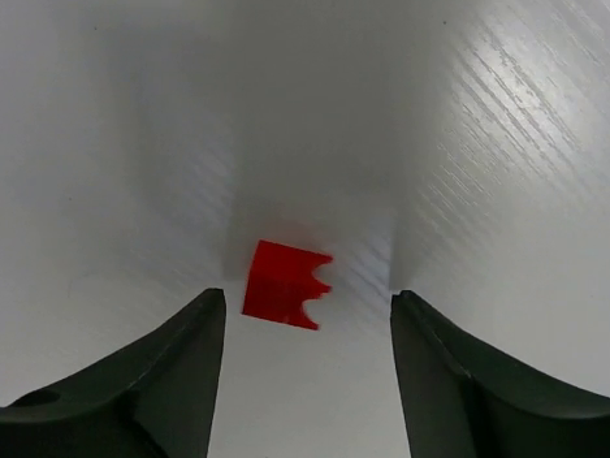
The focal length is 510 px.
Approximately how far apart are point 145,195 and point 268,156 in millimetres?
38

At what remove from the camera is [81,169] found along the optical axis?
0.144 metres

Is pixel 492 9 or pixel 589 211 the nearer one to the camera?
pixel 492 9

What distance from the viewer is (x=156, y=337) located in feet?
0.340

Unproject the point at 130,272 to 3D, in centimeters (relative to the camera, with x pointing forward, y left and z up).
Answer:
(16.1, 5.4, -1.4)

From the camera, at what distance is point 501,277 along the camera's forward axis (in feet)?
0.491

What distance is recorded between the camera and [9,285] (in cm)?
16.9

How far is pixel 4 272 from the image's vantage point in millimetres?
166

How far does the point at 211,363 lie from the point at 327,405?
75 mm

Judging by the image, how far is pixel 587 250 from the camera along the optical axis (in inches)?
5.60

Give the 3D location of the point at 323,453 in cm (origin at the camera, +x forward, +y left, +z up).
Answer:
(20.0, -0.7, -8.7)

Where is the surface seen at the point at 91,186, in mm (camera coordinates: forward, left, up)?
(146, 61, 12)

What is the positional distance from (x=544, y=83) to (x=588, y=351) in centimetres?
9.2

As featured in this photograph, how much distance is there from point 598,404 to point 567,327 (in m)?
0.100

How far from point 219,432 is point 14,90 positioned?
0.138 metres

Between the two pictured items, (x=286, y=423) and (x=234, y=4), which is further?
(x=286, y=423)

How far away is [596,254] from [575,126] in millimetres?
40

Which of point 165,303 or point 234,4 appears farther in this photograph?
point 165,303

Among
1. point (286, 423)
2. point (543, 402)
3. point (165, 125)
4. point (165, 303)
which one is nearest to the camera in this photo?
point (543, 402)

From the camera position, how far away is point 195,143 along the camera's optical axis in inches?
5.37

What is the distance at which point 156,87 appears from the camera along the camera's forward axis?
5.10 inches

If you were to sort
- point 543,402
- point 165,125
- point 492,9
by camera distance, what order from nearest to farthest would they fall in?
point 543,402, point 492,9, point 165,125

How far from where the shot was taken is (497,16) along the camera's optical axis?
0.371 feet
